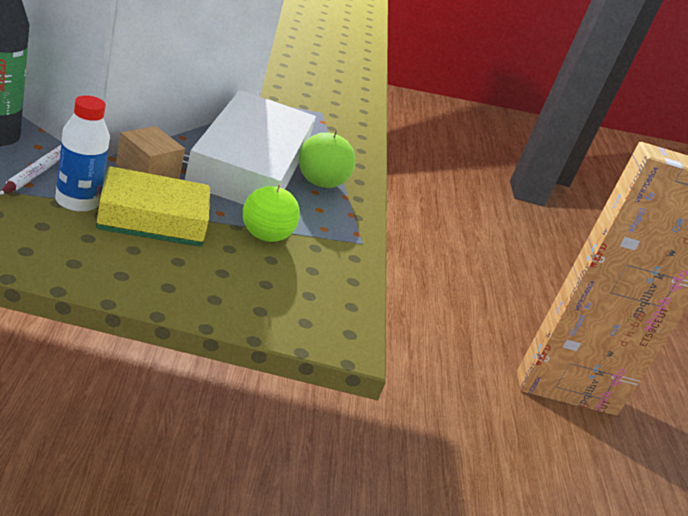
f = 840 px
the box at [249, 147] vs the sponge at [154, 206] nearer camera: sponge
the marker at [32, 171] z-depth (inches): 36.1
the spot at [232, 445] vs the bottle at [82, 156] farther: spot at [232, 445]
